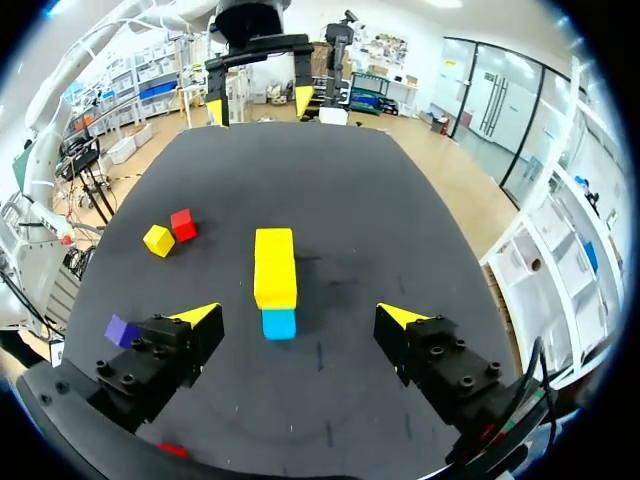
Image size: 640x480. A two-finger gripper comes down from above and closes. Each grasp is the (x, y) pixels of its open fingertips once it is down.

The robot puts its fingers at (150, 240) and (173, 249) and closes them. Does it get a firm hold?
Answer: Yes

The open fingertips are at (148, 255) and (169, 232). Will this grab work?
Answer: Yes

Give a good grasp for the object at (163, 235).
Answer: [[144, 261], [168, 226]]

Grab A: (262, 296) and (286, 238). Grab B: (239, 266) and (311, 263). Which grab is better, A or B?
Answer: B

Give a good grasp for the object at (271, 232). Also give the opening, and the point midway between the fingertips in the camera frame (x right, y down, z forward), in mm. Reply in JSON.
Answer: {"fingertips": [[246, 279], [305, 276]], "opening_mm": 52, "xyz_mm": [-26, 40, 181]}

